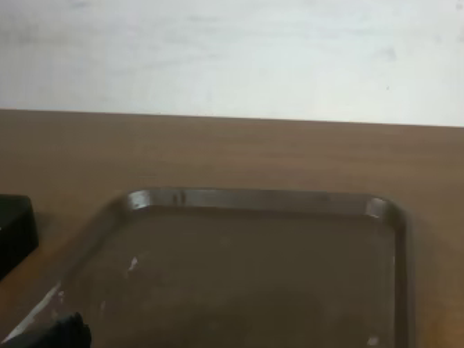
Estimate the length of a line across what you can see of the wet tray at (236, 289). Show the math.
Real size ≈ 28.9 cm
Edges: (38, 304), (409, 307)
Size in the image = √((409 − 38)² + (307 − 304)²) = 371 px
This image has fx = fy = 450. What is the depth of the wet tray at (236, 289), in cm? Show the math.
Depth = focal length × real size ÷ size in the image = 450 × 28.9 ÷ 371 = 35.1 cm
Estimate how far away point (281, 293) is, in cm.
35.0
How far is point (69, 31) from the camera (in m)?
0.690
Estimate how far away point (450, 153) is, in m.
0.545
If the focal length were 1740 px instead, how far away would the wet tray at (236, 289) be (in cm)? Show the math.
Depth = focal length × real size ÷ size in the image = 1740 × 28.9 ÷ 371 = 135.5 cm
